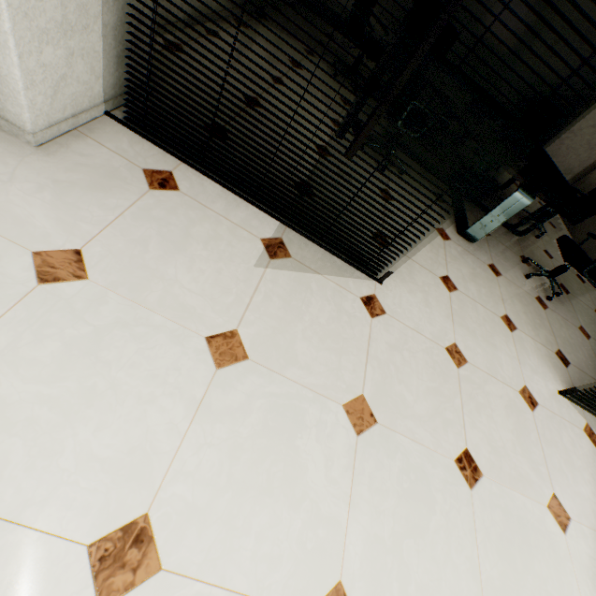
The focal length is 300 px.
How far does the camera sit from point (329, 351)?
1640 millimetres

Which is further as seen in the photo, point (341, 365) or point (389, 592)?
point (341, 365)

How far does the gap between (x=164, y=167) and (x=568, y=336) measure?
4.25m

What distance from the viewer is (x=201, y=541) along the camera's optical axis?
984 millimetres

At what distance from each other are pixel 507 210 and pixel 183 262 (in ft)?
10.1

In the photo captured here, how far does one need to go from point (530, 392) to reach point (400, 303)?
131 cm

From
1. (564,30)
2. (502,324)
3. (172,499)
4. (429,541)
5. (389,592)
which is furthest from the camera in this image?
(564,30)

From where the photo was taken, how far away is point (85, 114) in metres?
1.62

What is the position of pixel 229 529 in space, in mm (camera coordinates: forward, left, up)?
(1036, 237, -800)

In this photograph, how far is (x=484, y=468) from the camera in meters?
1.73

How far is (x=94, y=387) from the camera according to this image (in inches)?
41.7

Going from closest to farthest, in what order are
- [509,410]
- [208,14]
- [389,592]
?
1. [389,592]
2. [509,410]
3. [208,14]

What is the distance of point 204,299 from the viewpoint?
1442 mm

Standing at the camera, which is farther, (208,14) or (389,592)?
(208,14)

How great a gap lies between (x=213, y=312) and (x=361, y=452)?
3.17ft

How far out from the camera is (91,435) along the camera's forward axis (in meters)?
0.99

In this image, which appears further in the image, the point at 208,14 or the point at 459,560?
the point at 208,14

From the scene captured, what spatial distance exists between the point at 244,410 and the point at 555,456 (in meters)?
2.29

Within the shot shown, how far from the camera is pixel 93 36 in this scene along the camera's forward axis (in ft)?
4.67

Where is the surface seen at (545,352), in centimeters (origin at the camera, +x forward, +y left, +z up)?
(286, -236, -52)

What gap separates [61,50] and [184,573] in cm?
209

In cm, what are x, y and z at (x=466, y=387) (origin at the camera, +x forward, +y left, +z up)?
(203, -114, -61)

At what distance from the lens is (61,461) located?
0.93m
